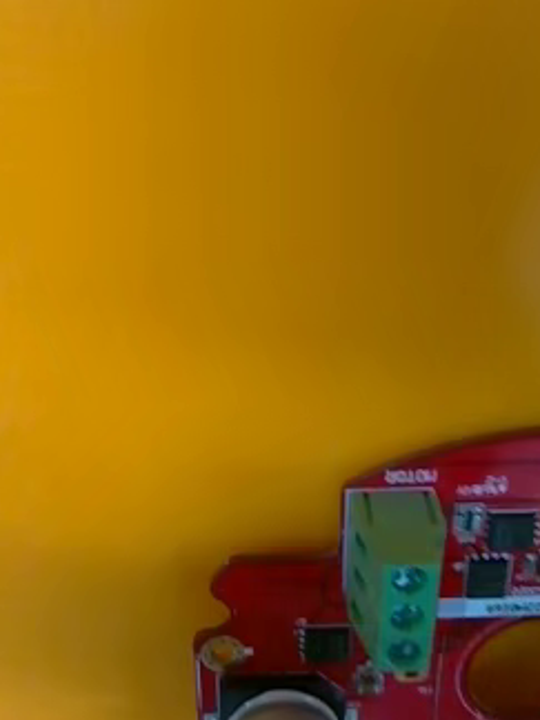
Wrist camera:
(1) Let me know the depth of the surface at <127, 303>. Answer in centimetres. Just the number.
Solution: 9.4
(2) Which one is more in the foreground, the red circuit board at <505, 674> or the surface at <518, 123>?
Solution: surface at <518, 123>
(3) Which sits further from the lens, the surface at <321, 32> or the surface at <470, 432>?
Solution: surface at <470, 432>
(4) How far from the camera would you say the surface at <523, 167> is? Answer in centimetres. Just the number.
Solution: 8.7
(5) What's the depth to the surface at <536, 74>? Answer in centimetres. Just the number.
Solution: 8.2
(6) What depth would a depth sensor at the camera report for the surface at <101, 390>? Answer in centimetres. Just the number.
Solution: 9.9
